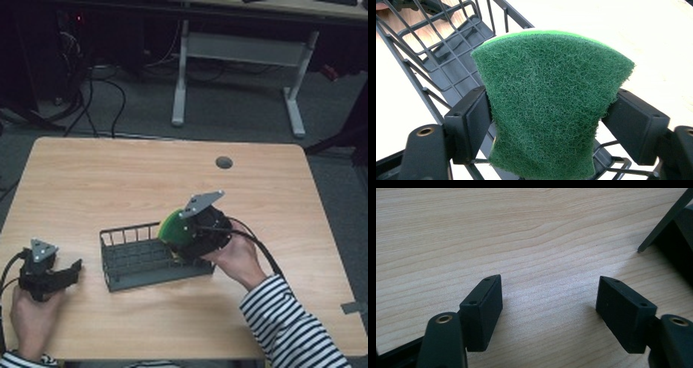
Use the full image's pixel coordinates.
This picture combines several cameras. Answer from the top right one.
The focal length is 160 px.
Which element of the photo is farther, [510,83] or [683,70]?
[683,70]

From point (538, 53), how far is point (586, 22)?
245 millimetres

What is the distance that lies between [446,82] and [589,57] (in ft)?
0.585

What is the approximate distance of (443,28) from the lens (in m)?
0.247

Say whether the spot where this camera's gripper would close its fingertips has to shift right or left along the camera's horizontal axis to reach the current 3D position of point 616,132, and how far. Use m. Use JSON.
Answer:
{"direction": "right", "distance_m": 0.031}

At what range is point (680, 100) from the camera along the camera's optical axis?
22.9 centimetres

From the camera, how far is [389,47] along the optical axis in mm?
111

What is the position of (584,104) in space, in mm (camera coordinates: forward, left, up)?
(77, -24, -7)

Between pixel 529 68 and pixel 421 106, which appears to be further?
pixel 421 106

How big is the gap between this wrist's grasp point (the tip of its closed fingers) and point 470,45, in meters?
0.137

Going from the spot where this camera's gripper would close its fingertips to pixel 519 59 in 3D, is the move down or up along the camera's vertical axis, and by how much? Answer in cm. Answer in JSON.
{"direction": "up", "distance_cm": 2.0}

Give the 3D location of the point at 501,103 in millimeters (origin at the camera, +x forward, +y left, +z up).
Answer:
(81, 16, -7)

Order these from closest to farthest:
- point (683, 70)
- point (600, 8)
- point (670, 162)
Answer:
1. point (670, 162)
2. point (683, 70)
3. point (600, 8)

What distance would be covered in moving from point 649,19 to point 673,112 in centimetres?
17.7

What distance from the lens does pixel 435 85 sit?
5.82 inches

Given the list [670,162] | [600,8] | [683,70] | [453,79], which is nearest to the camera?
[670,162]

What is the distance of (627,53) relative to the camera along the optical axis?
0.839 feet

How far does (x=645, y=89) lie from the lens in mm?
231

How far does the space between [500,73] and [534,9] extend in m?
0.240

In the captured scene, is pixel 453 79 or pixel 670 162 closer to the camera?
pixel 670 162

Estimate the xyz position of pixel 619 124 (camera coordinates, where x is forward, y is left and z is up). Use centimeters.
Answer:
(7.8, -4.1, -1.6)

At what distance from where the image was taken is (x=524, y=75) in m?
0.074

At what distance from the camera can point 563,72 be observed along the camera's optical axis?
0.073 meters

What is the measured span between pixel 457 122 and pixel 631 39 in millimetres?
298

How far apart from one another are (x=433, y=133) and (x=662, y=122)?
8.6 cm

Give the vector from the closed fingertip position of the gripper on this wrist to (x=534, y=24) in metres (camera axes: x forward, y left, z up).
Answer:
(0.150, 0.008, 0.111)

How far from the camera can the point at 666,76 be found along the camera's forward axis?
9.62 inches
